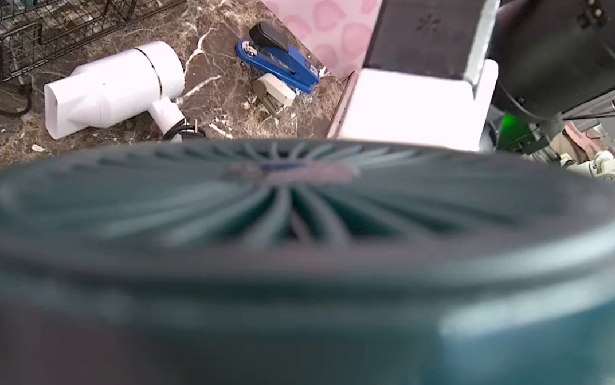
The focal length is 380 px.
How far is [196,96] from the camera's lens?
54.9cm

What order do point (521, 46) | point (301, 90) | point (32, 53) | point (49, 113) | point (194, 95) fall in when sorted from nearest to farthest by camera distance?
point (521, 46) < point (49, 113) < point (32, 53) < point (194, 95) < point (301, 90)

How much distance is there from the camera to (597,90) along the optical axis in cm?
18.0

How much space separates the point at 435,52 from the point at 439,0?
0.014 m

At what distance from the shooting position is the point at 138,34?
1.731ft

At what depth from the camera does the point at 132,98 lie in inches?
16.74

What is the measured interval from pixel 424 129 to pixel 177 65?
1.416 ft

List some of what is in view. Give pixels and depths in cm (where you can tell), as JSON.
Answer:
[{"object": "wire basket", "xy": [26, 27]}, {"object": "white hair dryer", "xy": [116, 85], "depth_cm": 40.7}]

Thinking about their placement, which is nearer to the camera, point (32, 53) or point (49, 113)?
point (49, 113)

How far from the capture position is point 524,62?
185 millimetres

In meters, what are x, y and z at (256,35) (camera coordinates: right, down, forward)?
(-0.082, -0.225, 0.602)

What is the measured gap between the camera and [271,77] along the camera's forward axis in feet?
2.005

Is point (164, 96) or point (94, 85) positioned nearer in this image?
point (94, 85)

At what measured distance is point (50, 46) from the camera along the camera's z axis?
1.455 ft

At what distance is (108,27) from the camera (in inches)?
19.69

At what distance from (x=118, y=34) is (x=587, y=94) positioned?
0.522 meters

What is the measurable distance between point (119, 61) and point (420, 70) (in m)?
0.409

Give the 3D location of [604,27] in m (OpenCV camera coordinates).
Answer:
(0.116, -0.060, 0.162)
